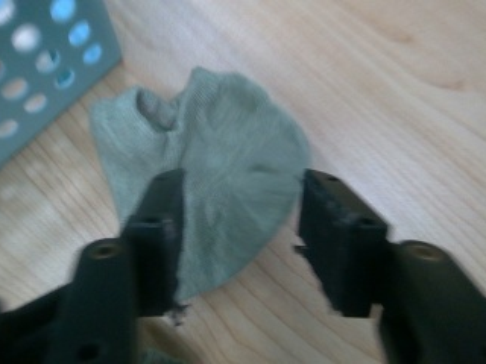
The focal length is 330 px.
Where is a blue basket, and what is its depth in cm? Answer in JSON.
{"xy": [3, 84], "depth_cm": 10.7}
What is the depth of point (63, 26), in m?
0.108
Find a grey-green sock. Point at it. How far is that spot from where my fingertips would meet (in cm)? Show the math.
Where the fingertips would meet: pixel (236, 201), depth ~ 11.2 cm
Grey-green sock: pixel (216, 144), depth ~ 14.4 cm
Ahead = object depth - fingertip depth = 14.4 - 11.2 = 3.2 cm
Right of the fingertips ~ -0.6 cm
Down from the fingertips ~ -2.3 cm
Distance = sqrt(ahead**2 + right**2 + down**2) = sqrt(3.2**2 + (-0.6)**2 + (-2.3)**2) = 4.0 cm
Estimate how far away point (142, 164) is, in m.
0.141
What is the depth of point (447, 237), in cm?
15.2
